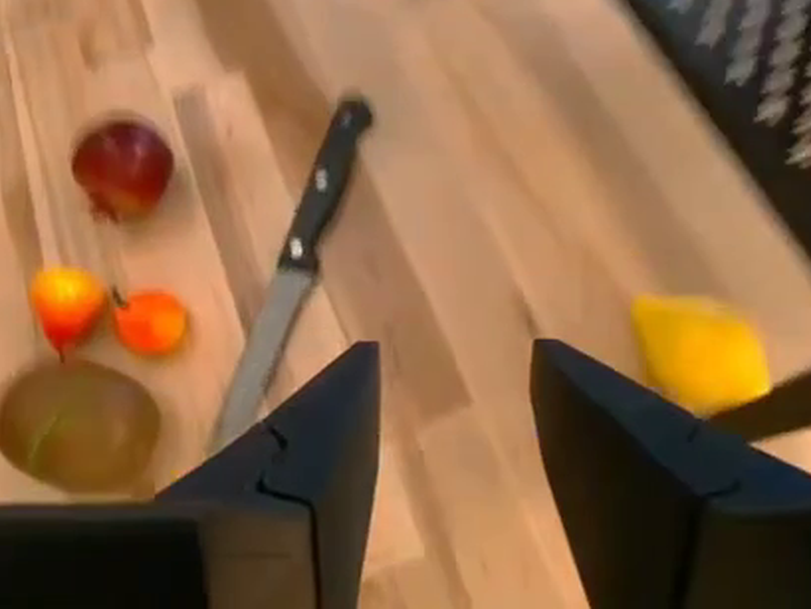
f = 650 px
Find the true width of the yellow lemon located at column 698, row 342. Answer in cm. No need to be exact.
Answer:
around 4 centimeters
